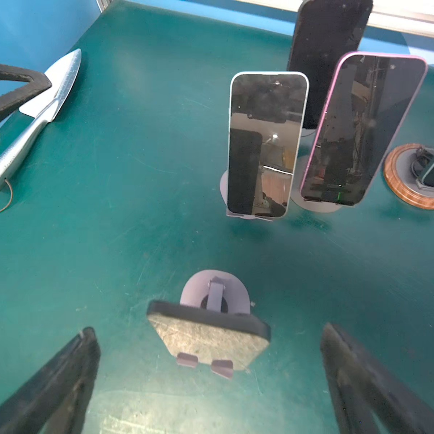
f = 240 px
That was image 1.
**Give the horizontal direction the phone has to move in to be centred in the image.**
Left

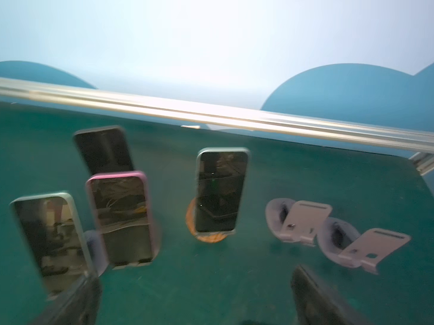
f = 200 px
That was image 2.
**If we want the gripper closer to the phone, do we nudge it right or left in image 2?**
Left

